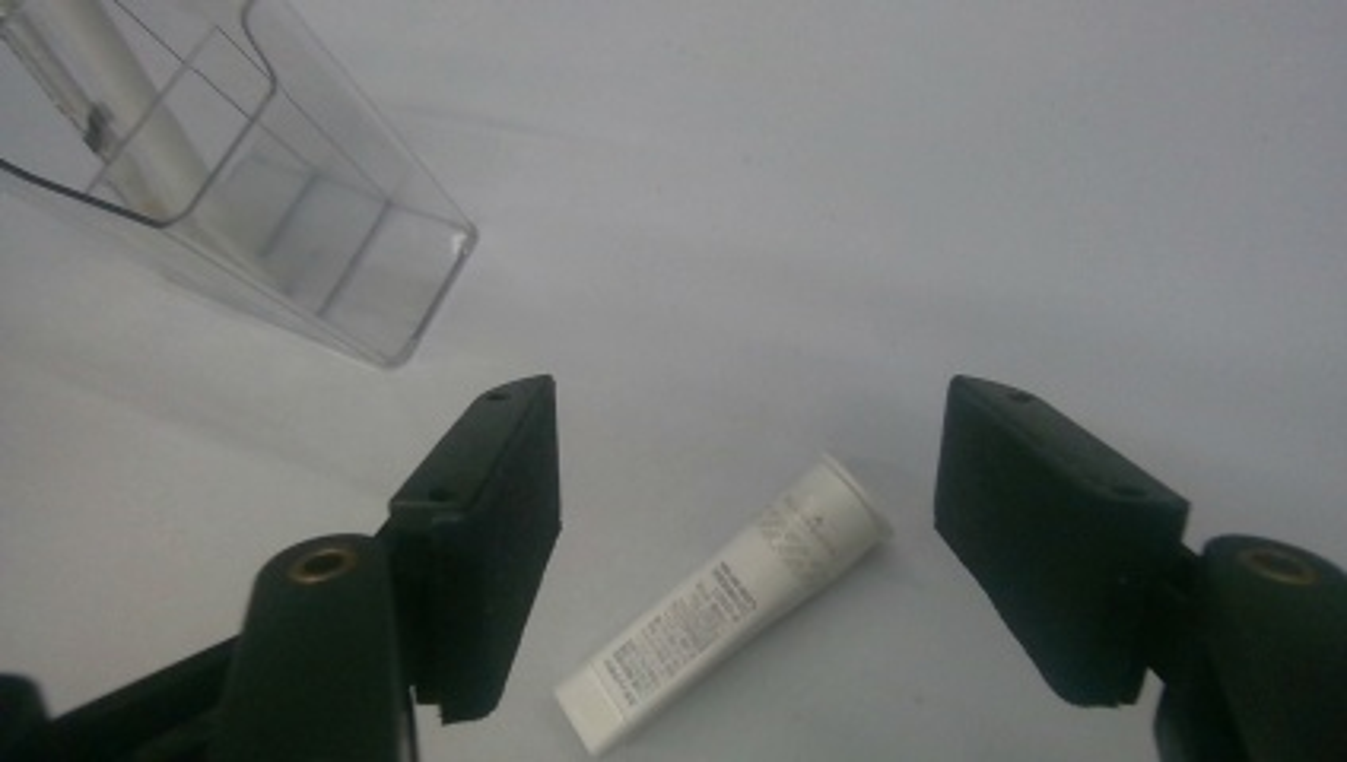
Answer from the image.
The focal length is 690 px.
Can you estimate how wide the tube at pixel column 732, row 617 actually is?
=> 2.0 centimetres
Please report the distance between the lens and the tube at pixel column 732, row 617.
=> 16.1 centimetres
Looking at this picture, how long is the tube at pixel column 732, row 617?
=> 8.8 centimetres
